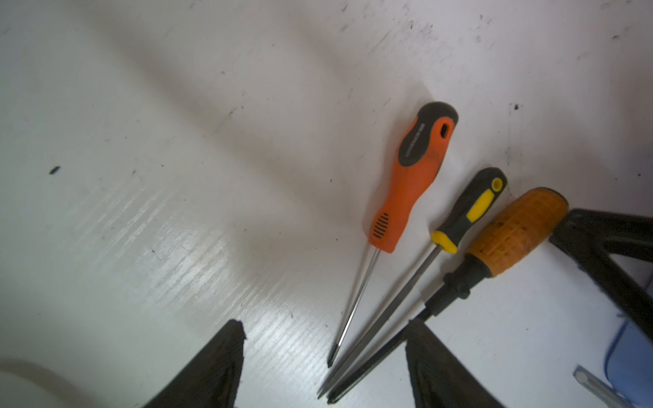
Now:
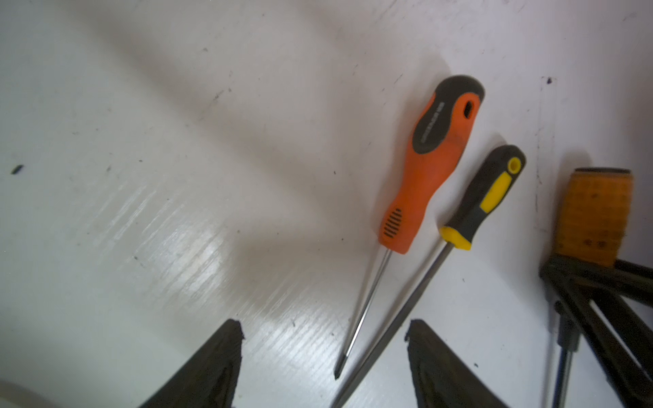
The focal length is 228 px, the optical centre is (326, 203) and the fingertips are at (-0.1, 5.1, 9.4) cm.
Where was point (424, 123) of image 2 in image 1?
[408, 141]
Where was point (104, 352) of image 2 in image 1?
[120, 336]
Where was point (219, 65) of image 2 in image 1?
[233, 86]
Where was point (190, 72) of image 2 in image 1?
[209, 91]
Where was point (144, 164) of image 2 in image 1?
[165, 169]
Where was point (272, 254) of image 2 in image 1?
[274, 251]
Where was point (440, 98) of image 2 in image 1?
[421, 120]
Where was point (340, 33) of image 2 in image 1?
[338, 62]
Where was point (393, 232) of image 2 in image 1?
[381, 233]
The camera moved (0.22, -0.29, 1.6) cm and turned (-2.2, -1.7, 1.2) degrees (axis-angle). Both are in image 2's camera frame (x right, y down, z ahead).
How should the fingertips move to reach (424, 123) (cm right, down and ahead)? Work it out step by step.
Match in image 1: (408, 141)
Lens distortion: small
Corrected for the turn = (408, 141) rotated by (2.2, 1.7, -1.2) degrees = (415, 129)
Parallax in x = 415 − 424 = -9 px, too small to triangulate
Estimated depth ≈ 10.9 cm
Right of the camera ≈ 4.7 cm
Down from the camera ≈ -3.6 cm
From the fingertips = (right, down, depth) − fingertips = (4.7, -3.6, 10.9) − (-0.1, 5.1, 9.4) = (4.8, -8.7, 1.5) cm
Between the fingers? no
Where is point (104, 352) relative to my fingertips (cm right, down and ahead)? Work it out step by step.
Match in image 1: (120, 336)
Lens distortion: small
Corrected for the turn = (120, 336) rotated by (2.2, 1.7, -1.2) degrees = (139, 325)
Parallax in x = 139 − 104 = 35 px
Pixels from centre = 139 − 326 = -187 px
Depth = (focal length × move right − pixels from centre × move ahead) ÷ parallax = (228 × 0.22 − (-187) × 1.6) ÷ 35 = (50.16 − (-299.2)) ÷ 35 = 349.36 ÷ 35 = 10.0 cm
Right of the camera ≈ -9.7 cm
Down from the camera ≈ 6.1 cm
From the fingertips = (right, down, depth) − fingertips = (-9.7, 6.1, 10.0) − (-0.1, 5.1, 9.4) = (-9.6, 1.0, 0.6) cm
Between the fingers? no
